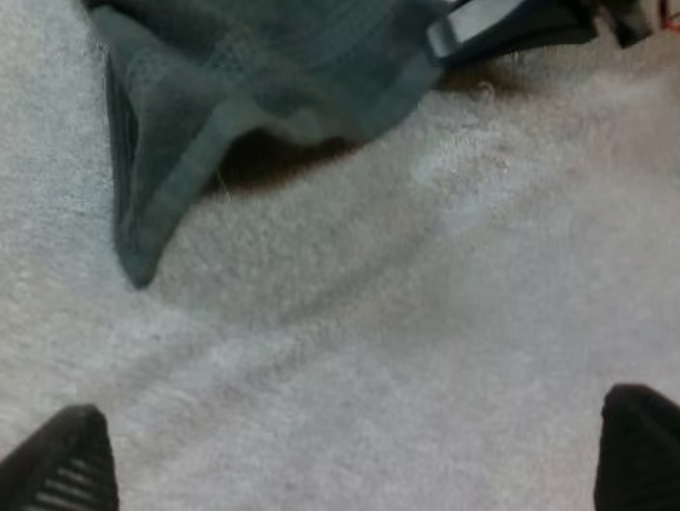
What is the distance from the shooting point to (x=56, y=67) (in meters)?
0.42

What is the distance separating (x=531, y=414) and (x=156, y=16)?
10.14 inches

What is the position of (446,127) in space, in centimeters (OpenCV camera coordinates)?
(5.6, -6.7, 45.4)

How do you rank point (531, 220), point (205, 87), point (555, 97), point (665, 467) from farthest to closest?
1. point (555, 97)
2. point (531, 220)
3. point (205, 87)
4. point (665, 467)

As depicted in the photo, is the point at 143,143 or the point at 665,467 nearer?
the point at 665,467

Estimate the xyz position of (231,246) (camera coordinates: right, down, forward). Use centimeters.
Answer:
(-4.9, -0.4, 39.3)

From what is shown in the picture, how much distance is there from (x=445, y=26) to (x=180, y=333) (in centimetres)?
20.7

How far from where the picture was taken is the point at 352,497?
1.152 feet

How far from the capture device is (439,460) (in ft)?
1.21

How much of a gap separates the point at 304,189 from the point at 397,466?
137 millimetres

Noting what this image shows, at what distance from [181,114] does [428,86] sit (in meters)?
0.14

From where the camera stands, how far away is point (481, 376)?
1.282ft

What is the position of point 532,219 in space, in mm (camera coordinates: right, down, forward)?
(97, -18, 439)

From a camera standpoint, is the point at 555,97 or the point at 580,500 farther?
the point at 555,97

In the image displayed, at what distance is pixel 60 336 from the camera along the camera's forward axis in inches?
13.98

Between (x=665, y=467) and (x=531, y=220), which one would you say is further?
(x=531, y=220)

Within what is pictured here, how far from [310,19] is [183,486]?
25.1 centimetres

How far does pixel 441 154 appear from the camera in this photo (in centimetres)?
44.5

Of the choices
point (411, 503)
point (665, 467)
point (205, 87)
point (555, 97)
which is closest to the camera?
point (665, 467)

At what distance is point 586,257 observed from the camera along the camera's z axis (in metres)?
0.43

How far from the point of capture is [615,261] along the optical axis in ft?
1.44

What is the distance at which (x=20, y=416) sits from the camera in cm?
33.6

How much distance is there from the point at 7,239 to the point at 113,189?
0.05 meters
